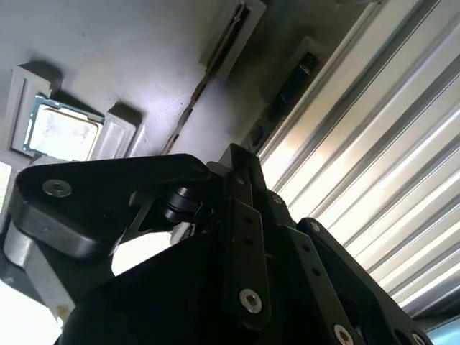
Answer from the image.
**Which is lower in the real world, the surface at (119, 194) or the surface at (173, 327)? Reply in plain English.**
The surface at (119, 194) is lower.

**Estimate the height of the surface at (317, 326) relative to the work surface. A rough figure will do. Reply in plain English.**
It's 12 centimetres up.

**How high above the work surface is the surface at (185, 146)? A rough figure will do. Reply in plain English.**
It's 0 centimetres up.

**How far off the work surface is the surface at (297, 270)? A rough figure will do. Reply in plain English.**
Its height is 10 centimetres.

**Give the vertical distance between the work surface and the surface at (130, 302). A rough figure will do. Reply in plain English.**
It's 12 centimetres up.

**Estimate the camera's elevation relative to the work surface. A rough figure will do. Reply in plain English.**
It's 16 centimetres up.

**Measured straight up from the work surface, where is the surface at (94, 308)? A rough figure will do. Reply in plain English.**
Its height is 12 centimetres.

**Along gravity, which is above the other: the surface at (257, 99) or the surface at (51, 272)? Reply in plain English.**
It's the surface at (51, 272).

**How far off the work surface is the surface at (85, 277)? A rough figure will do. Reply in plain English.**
Its height is 11 centimetres.

